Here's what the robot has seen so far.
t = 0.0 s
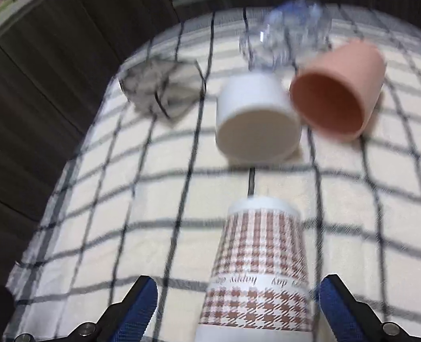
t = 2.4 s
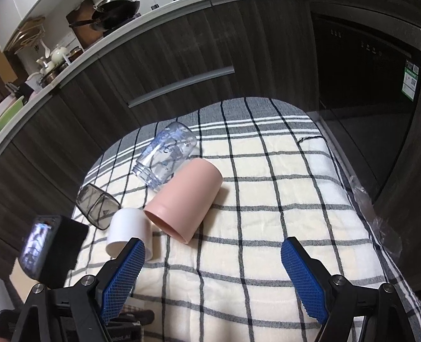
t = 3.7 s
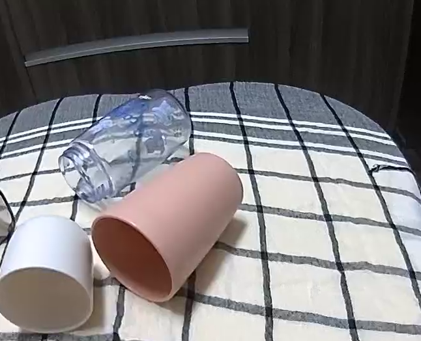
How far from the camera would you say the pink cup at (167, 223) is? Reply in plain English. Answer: Looking through the camera, the pink cup at (167, 223) is about 25.3 centimetres away.
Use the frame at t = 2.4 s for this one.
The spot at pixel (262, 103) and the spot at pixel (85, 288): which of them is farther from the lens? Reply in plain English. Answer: Between the spot at pixel (262, 103) and the spot at pixel (85, 288), the greater distance from the camera belongs to the spot at pixel (262, 103).
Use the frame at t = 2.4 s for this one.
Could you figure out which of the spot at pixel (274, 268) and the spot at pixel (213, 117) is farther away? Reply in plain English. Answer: Of the spot at pixel (274, 268) and the spot at pixel (213, 117), the more distant from the viewpoint is the spot at pixel (213, 117).
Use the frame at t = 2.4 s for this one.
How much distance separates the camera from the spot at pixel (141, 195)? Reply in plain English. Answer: As far as I can tell, the spot at pixel (141, 195) is 36.5 centimetres from the camera.
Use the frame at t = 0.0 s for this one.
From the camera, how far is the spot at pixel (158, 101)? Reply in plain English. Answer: From where the picture was taken, the spot at pixel (158, 101) is about 27.6 centimetres away.
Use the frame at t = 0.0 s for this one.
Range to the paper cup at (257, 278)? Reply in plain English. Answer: Relative to the camera, the paper cup at (257, 278) sits at a depth of 11.4 centimetres.
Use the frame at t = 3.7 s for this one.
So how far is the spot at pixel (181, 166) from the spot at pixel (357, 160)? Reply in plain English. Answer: A straight line from the spot at pixel (181, 166) to the spot at pixel (357, 160) would be 20.6 centimetres long.
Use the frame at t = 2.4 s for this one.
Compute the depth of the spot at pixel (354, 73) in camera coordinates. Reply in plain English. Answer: The distance from the camera to the spot at pixel (354, 73) is 45.9 centimetres.
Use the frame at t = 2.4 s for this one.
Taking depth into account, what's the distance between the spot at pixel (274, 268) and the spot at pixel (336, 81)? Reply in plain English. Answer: The segment joining the spot at pixel (274, 268) and the spot at pixel (336, 81) has a length of 77.0 centimetres.
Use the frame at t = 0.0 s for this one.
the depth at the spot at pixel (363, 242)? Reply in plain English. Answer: The spot at pixel (363, 242) lies at roughly 15.6 centimetres from the camera.
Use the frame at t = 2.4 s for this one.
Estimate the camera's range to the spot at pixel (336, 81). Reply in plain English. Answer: The range from the camera to the spot at pixel (336, 81) is 61.3 centimetres.
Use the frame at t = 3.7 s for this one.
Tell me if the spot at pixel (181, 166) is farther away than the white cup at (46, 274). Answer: yes
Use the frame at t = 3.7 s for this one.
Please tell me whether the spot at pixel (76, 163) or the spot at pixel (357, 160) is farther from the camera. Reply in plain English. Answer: Of the spot at pixel (76, 163) and the spot at pixel (357, 160), the one farther from the camera is the spot at pixel (357, 160).
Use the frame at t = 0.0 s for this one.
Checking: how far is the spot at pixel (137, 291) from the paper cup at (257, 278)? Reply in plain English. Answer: A straight line from the spot at pixel (137, 291) to the paper cup at (257, 278) would be 5.9 centimetres long.
